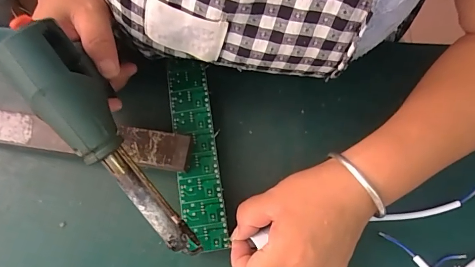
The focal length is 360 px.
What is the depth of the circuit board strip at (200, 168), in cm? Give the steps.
Endpoints: (184, 60), (208, 252)
True size: about 16.9 cm
Size in the image = sqrt((208 - 184)^2 + (252 - 60)^2) = 193 px
Distance from the camera = focal length * true size / size in the image = 360 * 16.9 / 193 = 31.5 cm
